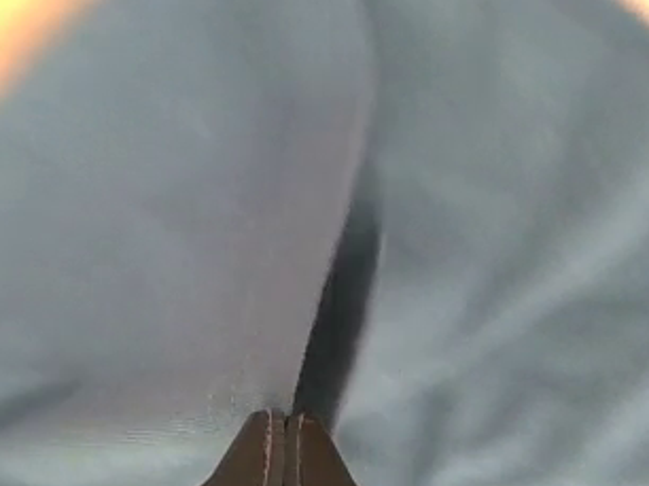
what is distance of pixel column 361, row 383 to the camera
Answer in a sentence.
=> Seen from the camera, pixel column 361, row 383 lies at a depth of 24.5 cm.
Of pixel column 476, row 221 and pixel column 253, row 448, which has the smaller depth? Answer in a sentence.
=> In the comparison between pixel column 476, row 221 and pixel column 253, row 448, the closer to the camera is pixel column 253, row 448.
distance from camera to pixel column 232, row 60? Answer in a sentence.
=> The depth of pixel column 232, row 60 is 23.6 cm.
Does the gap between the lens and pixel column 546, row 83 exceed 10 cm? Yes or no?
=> Yes.
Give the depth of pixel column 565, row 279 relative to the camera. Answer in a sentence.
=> The depth of pixel column 565, row 279 is 23.2 cm.
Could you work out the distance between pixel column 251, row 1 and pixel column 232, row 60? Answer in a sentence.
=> The straight-line distance between pixel column 251, row 1 and pixel column 232, row 60 is 1.6 cm.
